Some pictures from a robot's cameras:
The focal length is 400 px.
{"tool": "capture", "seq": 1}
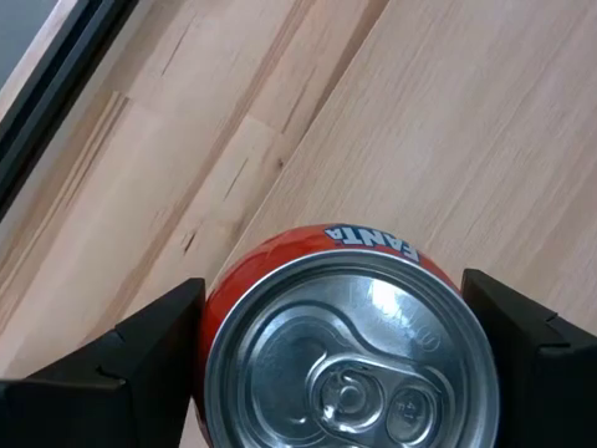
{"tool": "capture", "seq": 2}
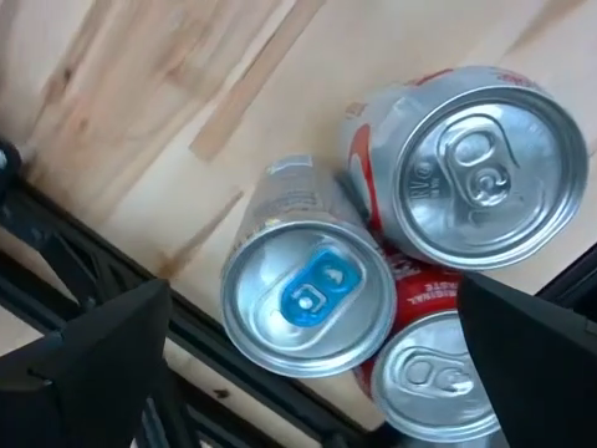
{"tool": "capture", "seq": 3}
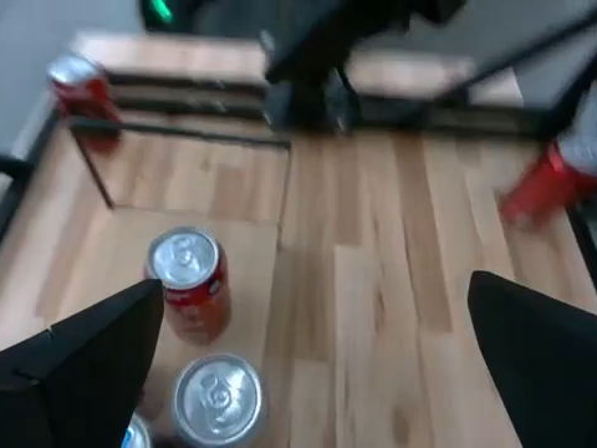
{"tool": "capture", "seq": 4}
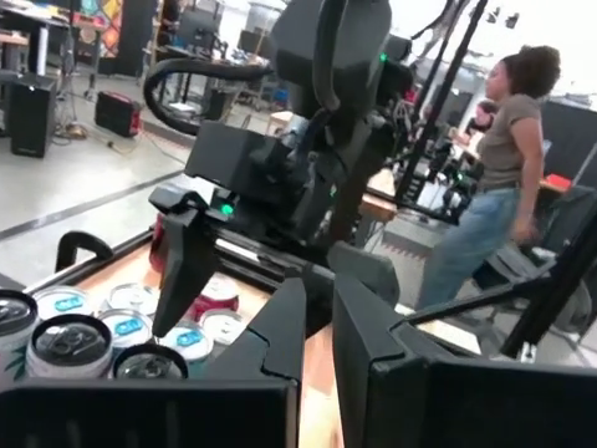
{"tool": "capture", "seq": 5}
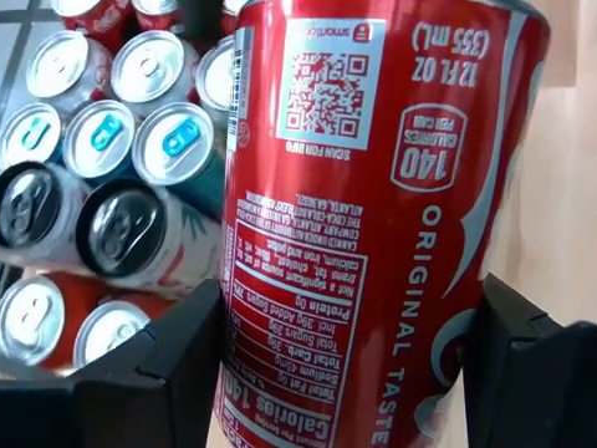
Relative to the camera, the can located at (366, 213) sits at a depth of 6.9 centimeters.
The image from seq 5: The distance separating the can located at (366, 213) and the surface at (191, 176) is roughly 16.9 centimeters.
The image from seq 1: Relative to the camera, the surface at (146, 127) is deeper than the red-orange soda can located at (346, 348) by 17.1 centimeters.
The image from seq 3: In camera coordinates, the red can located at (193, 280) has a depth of 28.7 centimeters.
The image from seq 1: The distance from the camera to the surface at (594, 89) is 21.7 centimeters.
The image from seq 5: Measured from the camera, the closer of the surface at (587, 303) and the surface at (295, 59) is the surface at (295, 59).
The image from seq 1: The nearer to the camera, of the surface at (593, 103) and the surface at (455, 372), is the surface at (455, 372).
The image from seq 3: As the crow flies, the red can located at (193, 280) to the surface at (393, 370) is 25.6 centimeters.
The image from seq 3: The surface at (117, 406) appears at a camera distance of 8.0 centimeters.
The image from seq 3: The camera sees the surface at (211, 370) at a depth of 25.6 centimeters.
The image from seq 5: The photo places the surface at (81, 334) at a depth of 22.4 centimeters.
